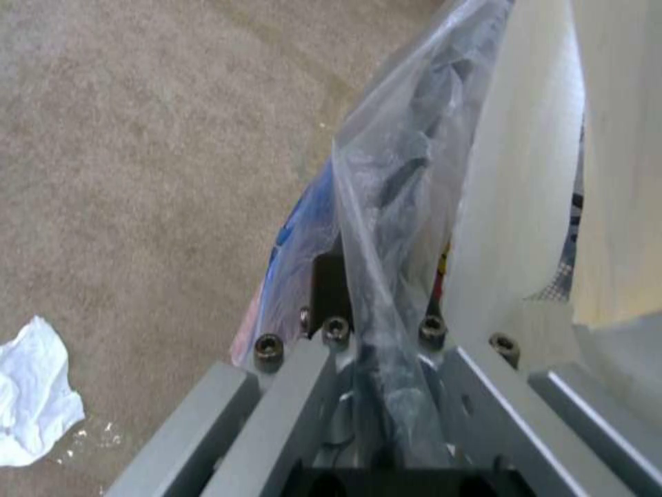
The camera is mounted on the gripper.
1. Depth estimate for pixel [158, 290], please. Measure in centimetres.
45.8 centimetres from the camera.
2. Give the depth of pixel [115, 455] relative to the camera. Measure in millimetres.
The depth is 381 millimetres.
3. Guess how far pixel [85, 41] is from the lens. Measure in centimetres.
Somewhere near 54.8 centimetres.
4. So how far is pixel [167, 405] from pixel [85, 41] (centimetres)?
It's about 46.9 centimetres.
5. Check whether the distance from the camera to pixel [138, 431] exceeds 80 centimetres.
No.
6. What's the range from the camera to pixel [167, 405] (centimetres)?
Looks like 41.6 centimetres.
